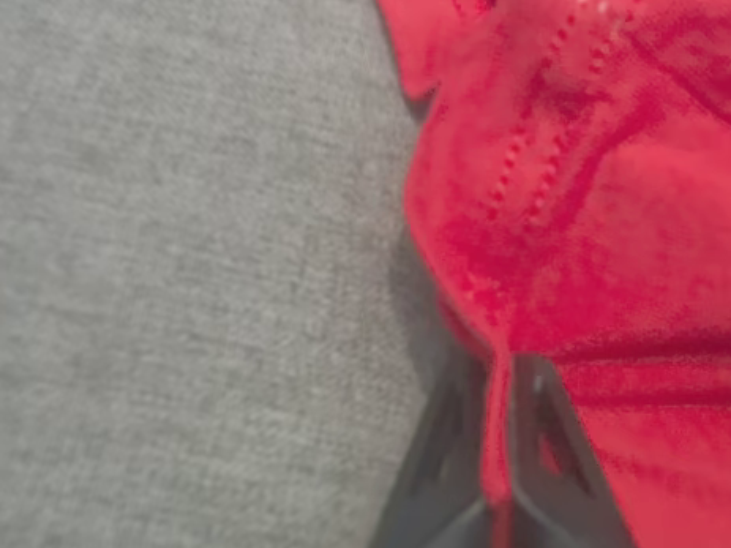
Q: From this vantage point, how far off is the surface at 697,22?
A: The camera is 93 mm from the surface at 697,22.
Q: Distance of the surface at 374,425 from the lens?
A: 91 mm or so.
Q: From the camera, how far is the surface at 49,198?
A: Roughly 103 mm.
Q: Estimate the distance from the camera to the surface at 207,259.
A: Around 100 mm.
